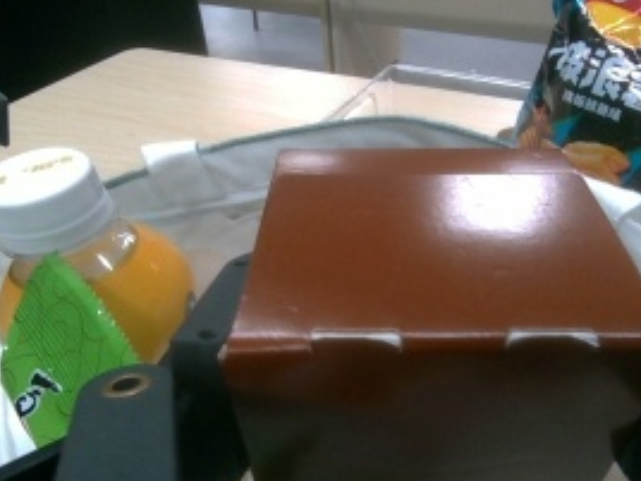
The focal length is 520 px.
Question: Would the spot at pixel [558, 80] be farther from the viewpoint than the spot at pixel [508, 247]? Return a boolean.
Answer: True

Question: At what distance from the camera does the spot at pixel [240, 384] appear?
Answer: It's roughly 0.066 m from the lens.

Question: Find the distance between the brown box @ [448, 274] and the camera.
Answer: About 0.072 m.

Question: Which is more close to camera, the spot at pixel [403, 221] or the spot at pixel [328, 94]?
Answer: The nearer one is the spot at pixel [403, 221].

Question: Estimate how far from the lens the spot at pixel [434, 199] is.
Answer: Somewhere near 0.087 m.

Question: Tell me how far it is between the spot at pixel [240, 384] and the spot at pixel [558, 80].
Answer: Roughly 0.290 m in a straight line.

